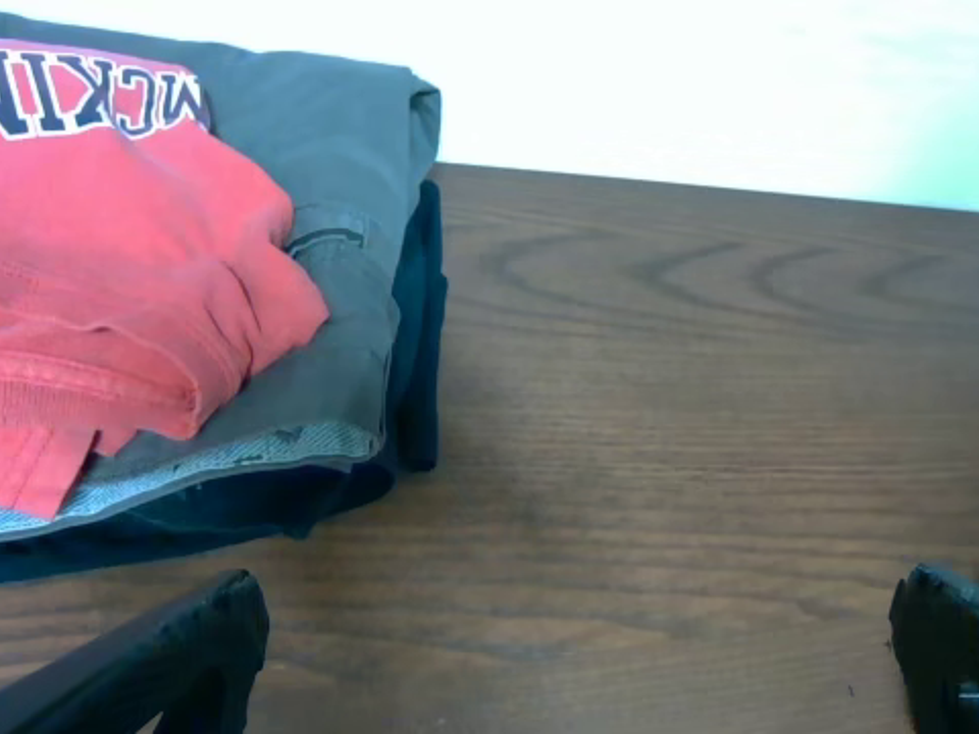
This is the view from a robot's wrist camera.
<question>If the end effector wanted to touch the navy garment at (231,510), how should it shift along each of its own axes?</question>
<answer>left by 14.4 centimetres, down by 10.0 centimetres, forward by 14.6 centimetres</answer>
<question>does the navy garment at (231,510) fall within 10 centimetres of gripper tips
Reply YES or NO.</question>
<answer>NO</answer>
